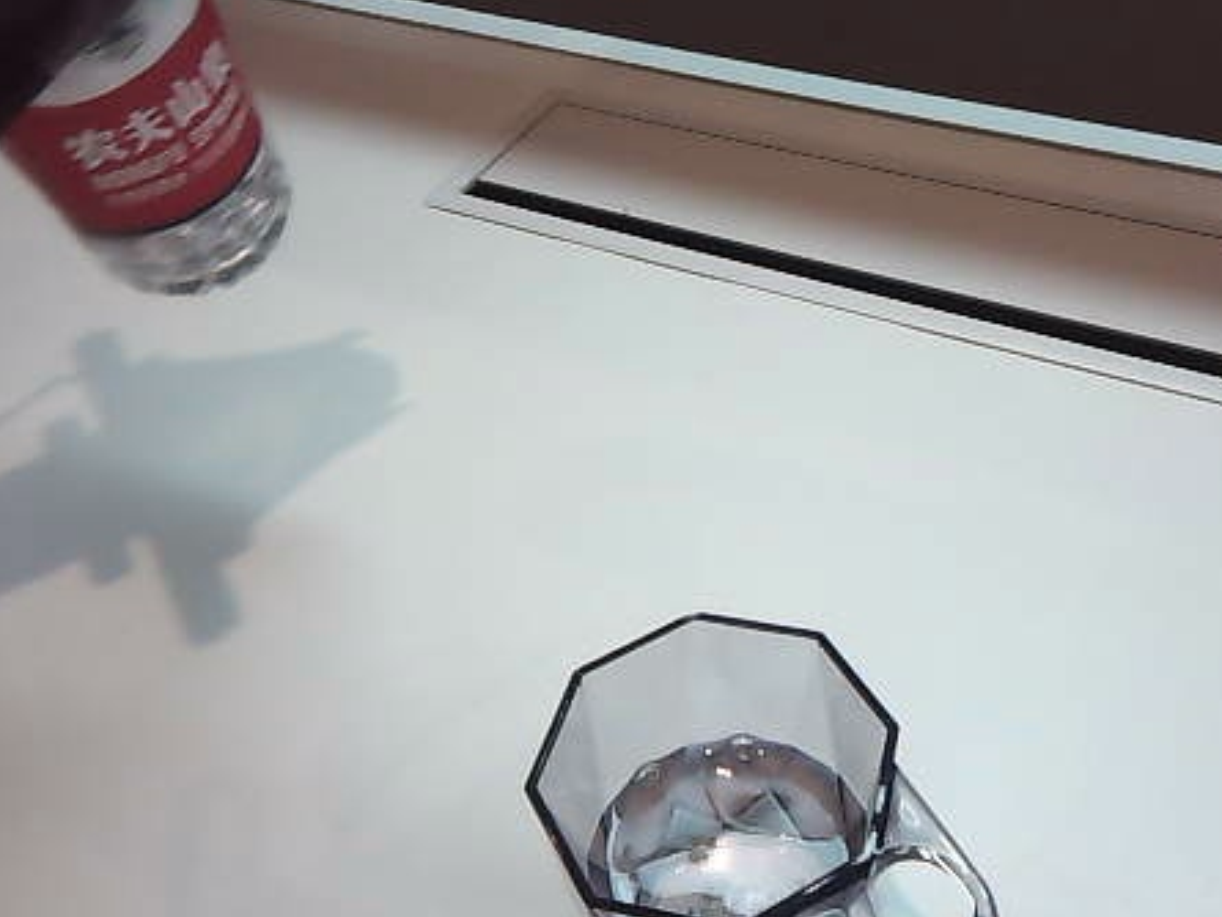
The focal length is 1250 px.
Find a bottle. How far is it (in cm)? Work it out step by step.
Position in the image: (146, 146)
Endpoints: (10, 150), (231, 59)
Size in pixels = √((231 - 10)² + (150 - 59)²) = 239 px
Actual size ≈ 6.2 cm
Distance from the camera = focal length · actual size / size in pixels = 1250 · 6.2 / 239 = 32.4 cm
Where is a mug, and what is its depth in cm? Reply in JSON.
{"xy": [731, 819], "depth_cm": 34.8}
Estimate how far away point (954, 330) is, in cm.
52.6
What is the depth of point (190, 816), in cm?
38.8
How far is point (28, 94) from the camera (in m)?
0.297
